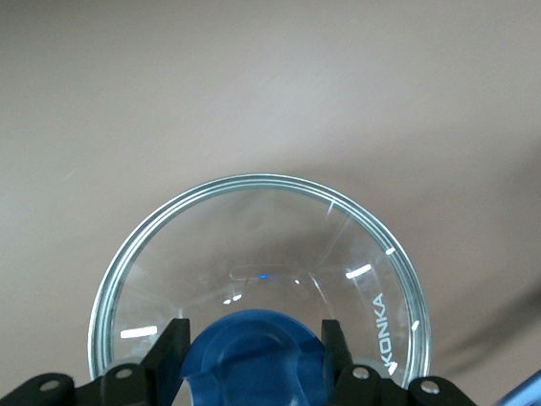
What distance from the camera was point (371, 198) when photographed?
1.054 feet

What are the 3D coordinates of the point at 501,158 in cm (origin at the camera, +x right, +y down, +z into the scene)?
(19.9, -3.8, 31.2)

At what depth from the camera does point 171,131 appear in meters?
0.320

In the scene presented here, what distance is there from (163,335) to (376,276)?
138mm

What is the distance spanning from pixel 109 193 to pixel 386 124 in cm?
24.8

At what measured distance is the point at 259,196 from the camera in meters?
0.304

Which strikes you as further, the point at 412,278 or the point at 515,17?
the point at 515,17

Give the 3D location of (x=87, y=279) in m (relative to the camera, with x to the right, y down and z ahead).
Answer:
(-0.167, 0.069, 0.341)

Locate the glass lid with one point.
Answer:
(256, 249)

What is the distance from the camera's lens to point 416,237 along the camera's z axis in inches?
12.78

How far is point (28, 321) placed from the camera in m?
0.349

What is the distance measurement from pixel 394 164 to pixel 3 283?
1.215 ft

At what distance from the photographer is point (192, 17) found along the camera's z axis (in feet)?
1.006

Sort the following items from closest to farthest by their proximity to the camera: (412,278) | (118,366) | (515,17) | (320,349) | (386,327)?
(118,366) → (320,349) → (412,278) → (386,327) → (515,17)

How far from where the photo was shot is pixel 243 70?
1.019ft

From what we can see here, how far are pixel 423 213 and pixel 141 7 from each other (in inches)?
11.71

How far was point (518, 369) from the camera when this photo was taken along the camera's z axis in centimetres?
33.8

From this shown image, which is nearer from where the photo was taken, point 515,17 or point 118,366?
point 118,366
